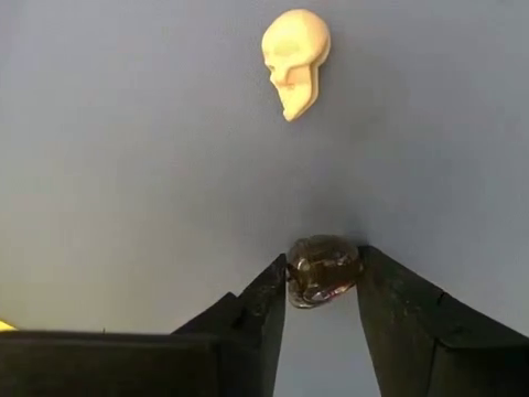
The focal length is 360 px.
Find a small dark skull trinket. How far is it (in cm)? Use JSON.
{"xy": [322, 268], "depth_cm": 9.3}
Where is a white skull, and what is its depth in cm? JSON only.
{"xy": [298, 61], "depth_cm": 7.8}
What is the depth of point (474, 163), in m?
0.091
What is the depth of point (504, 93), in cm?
8.4
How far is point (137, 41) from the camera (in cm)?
9.4
